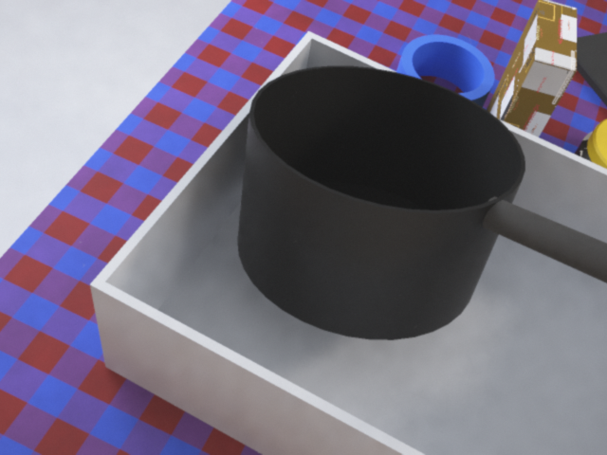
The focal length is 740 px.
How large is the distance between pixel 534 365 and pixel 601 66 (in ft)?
1.341

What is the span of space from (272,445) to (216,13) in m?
1.671

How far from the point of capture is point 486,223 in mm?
473

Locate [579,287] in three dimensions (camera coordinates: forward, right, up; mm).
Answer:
(660, 251, -55)

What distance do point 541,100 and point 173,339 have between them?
0.377m

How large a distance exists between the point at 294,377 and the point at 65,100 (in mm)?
1359

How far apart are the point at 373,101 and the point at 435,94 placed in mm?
53

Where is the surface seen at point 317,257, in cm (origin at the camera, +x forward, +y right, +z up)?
(48.2, 0.9, -2.0)

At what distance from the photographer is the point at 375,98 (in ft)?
2.020

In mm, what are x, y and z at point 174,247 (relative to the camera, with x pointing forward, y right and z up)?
(557, -97, -15)

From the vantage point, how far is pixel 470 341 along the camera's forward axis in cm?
61.2

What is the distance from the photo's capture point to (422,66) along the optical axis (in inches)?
31.11

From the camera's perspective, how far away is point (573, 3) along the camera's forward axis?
3.031ft

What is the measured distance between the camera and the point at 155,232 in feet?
1.660

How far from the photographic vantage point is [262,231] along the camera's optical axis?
0.511 m

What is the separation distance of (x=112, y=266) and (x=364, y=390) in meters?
0.222

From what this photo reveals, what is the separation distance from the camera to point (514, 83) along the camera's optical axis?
0.654m

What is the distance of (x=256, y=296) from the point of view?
610mm
